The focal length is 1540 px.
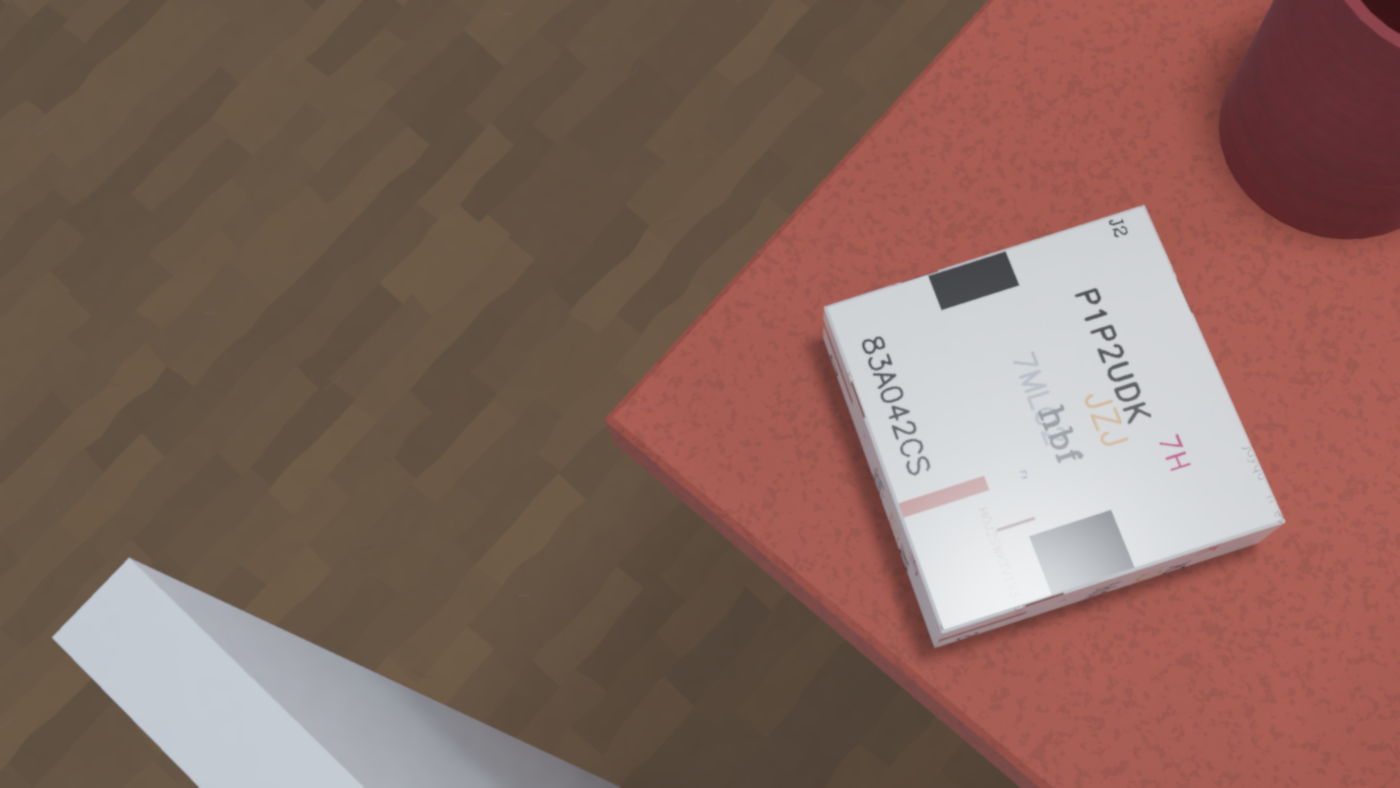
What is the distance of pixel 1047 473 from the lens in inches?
15.59

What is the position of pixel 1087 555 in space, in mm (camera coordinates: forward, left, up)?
(389, -98, -41)

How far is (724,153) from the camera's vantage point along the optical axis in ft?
3.90

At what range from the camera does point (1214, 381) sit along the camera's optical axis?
40.0 centimetres

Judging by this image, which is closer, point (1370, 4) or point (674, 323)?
point (1370, 4)

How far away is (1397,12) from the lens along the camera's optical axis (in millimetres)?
436

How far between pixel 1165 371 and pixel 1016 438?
43 mm

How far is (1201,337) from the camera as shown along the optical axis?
404mm

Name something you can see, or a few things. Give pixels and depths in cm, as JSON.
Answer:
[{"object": "box", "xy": [1046, 426], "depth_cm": 40.0}]

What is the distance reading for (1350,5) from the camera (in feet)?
1.16

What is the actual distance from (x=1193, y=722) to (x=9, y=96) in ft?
3.75

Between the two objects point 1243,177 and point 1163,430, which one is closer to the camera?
point 1163,430

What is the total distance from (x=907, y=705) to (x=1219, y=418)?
690 mm

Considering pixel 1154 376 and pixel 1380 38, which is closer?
pixel 1380 38

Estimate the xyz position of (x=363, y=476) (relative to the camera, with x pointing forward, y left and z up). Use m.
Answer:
(1.133, 0.248, -0.061)

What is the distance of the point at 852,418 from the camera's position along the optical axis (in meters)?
0.43

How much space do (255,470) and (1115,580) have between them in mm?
864

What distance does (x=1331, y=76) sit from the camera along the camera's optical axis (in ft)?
1.23
